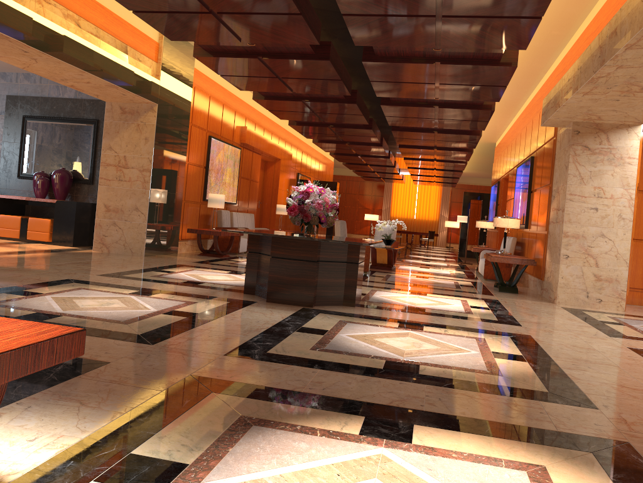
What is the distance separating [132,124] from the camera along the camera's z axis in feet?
33.0

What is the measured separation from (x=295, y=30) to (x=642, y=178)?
6.21m

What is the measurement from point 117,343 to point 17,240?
841cm

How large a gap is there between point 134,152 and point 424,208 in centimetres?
2468

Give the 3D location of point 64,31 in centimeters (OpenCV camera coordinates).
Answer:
(-341, -249, 740)

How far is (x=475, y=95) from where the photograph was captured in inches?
374

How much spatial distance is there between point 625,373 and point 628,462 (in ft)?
6.36

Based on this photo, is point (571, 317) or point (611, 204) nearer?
point (571, 317)

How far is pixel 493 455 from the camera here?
239cm

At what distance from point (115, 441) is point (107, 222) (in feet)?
28.0

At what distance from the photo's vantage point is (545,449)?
8.26 feet

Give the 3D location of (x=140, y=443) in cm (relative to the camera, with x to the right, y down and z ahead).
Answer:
(-71, 88, 220)

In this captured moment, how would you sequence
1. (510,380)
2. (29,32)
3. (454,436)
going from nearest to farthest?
(454,436) < (510,380) < (29,32)

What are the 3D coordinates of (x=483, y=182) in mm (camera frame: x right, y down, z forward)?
(9399, -2156, 32343)

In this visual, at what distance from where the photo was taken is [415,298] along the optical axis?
296 inches

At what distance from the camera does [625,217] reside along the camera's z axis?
8130 mm

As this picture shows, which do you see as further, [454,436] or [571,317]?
[571,317]

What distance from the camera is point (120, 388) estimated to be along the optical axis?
2826 millimetres

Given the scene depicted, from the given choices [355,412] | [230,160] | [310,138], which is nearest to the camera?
[355,412]

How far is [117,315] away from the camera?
182 inches

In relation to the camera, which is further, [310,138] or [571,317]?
[310,138]

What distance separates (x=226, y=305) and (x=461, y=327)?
235 cm

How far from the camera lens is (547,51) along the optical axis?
9.59 m
